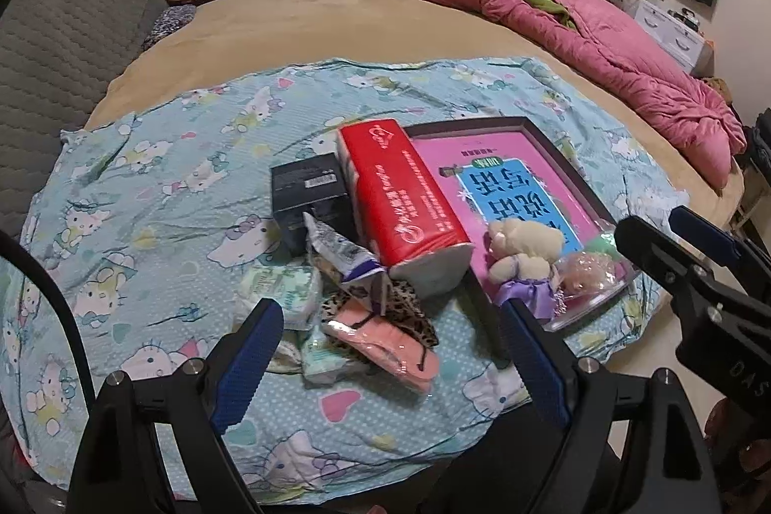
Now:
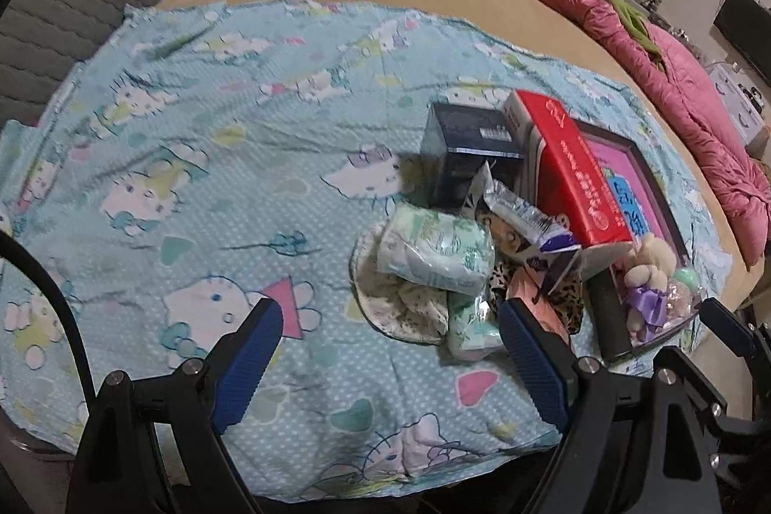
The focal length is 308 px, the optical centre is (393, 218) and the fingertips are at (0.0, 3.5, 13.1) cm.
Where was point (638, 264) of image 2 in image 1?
[500, 258]
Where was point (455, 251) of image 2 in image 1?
[279, 297]
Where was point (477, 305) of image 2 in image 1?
[313, 337]
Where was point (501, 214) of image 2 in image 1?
[324, 254]
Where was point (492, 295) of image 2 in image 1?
[323, 325]
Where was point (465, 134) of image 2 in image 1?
[291, 191]
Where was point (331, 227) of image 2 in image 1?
[213, 295]
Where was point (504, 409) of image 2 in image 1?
[375, 423]
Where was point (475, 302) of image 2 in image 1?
[312, 334]
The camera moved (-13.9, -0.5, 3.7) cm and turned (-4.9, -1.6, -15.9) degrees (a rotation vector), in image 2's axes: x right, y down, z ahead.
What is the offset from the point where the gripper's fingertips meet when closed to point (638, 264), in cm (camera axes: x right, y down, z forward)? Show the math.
In image 1: (500, 258)
Lens distortion: too large to triangulate
Depth by eye ≈ 22.5 cm
Right of the camera ≈ 23.6 cm
Down from the camera ≈ 4.4 cm
From the fingertips = (right, down, depth) − fingertips = (23.6, 4.4, 22.5) − (0.0, 3.5, 13.1) = (23.6, 0.9, 9.4) cm
Between the fingers? no
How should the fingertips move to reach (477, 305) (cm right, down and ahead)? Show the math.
In image 1: (313, 337)
Lens distortion: too large to triangulate
Depth by eye ≈ 20.5 cm
Right of the camera ≈ 5.9 cm
Down from the camera ≈ 6.1 cm
From the fingertips = (right, down, depth) − fingertips = (5.9, 6.1, 20.5) − (0.0, 3.5, 13.1) = (5.9, 2.6, 7.4) cm
Between the fingers? no
